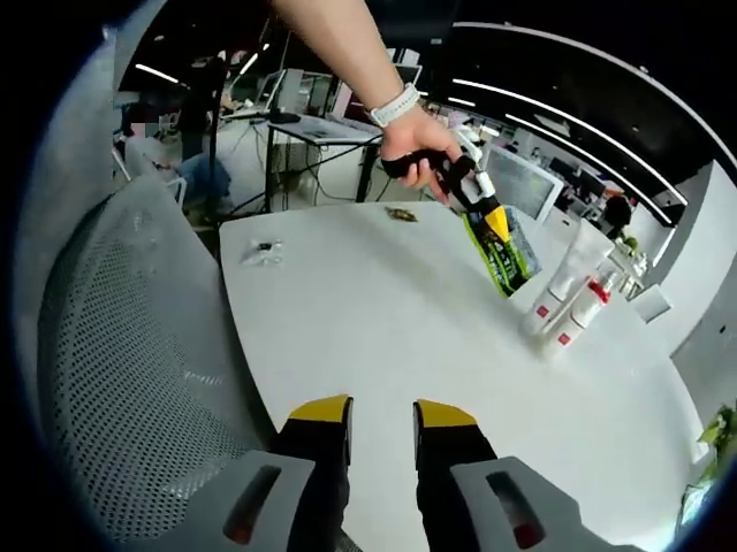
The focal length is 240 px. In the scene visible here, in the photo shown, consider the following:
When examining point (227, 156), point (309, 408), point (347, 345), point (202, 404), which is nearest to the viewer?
point (309, 408)

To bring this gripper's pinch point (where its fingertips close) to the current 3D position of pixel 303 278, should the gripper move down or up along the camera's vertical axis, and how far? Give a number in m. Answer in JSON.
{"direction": "up", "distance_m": 0.067}

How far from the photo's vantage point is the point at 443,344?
268 mm

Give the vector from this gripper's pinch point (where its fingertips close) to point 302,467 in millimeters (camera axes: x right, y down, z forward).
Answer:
(-35, -3, -74)

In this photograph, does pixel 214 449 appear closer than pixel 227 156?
Yes

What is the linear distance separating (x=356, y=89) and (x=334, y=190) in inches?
69.88

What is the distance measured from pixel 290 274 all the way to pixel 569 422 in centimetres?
41.4

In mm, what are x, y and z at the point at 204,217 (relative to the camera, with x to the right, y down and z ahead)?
(-1205, -474, 1260)

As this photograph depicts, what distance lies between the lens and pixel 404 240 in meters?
0.426

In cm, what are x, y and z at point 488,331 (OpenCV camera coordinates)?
(14.1, 5.8, 30.2)

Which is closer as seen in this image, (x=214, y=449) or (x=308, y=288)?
(x=214, y=449)

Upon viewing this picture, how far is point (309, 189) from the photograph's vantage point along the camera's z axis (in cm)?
186.0

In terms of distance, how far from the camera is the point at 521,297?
0.392 metres

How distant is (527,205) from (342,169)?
4.547 ft

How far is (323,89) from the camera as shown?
3.643 m

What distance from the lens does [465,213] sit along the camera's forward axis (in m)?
0.289

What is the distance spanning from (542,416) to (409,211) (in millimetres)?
483

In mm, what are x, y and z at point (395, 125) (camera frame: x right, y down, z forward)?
(14, -194, 244)

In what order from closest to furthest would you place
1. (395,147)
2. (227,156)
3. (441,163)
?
1. (395,147)
2. (441,163)
3. (227,156)

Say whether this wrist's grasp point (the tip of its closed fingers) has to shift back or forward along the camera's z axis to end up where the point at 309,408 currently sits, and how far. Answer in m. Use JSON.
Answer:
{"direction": "back", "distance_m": 0.039}

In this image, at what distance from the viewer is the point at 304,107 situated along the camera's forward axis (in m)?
3.696

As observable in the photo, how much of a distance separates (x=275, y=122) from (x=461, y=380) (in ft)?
2.645

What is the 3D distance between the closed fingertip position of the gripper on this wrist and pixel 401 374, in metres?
0.103

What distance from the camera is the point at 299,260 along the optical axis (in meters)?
0.318

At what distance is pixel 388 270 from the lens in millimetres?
346

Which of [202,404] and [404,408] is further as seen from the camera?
[404,408]

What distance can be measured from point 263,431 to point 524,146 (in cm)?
632.4
